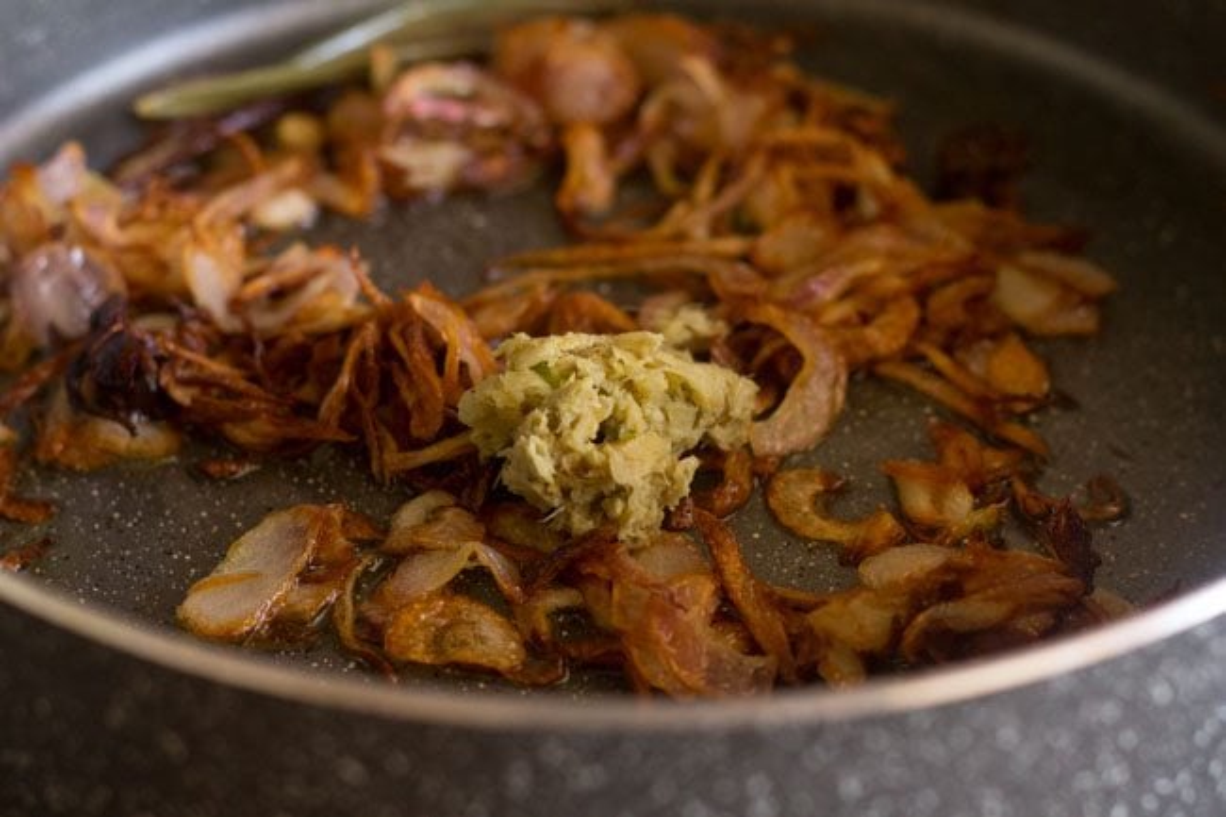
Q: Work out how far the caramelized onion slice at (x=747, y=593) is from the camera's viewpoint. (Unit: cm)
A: 31.3
